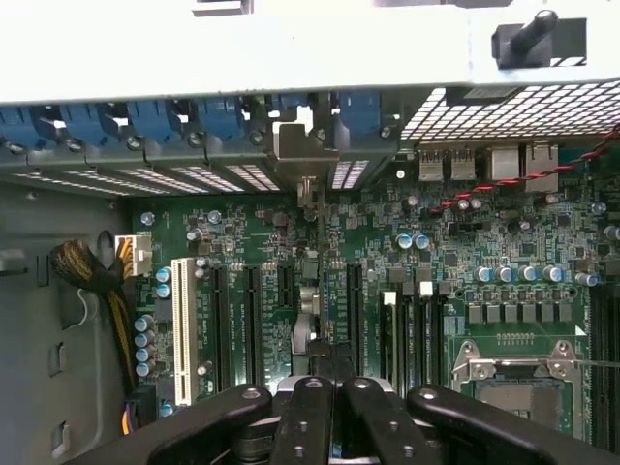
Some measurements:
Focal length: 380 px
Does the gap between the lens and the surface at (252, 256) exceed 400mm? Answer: No
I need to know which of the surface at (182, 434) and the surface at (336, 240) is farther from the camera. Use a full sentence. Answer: Of the two, the surface at (182, 434) and the surface at (336, 240), the farther is the surface at (336, 240).
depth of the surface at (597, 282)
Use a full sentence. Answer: In this image, the depth of the surface at (597, 282) is roughly 218mm.
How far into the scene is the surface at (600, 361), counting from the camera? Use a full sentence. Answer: The surface at (600, 361) has a depth from the camera of 202mm.
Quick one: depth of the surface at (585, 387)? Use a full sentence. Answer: From the viewpoint of this photo, the surface at (585, 387) is 225mm away.
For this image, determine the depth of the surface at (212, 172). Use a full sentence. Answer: Seen from the camera, the surface at (212, 172) lies at a depth of 152mm.
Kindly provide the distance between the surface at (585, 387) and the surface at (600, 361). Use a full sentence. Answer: Taking depth into account, the surface at (585, 387) and the surface at (600, 361) are 33mm apart.
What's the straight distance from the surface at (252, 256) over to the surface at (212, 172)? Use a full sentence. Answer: The surface at (252, 256) and the surface at (212, 172) sit about 89mm from each other.
